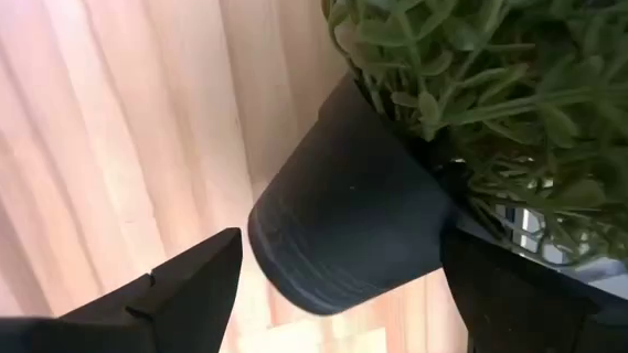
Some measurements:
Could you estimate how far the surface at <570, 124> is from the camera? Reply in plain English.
0.079 m.
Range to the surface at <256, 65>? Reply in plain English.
It's about 0.174 m away.
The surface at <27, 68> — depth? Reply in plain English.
I'd say 0.154 m.
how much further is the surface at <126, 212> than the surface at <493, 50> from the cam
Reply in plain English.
The surface at <126, 212> sits 0.101 m further back.
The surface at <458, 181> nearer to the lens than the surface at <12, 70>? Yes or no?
Yes
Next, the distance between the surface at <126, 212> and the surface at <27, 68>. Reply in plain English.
Just about 0.077 m.
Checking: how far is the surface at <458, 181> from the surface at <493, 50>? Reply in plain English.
That's roughly 0.035 m.
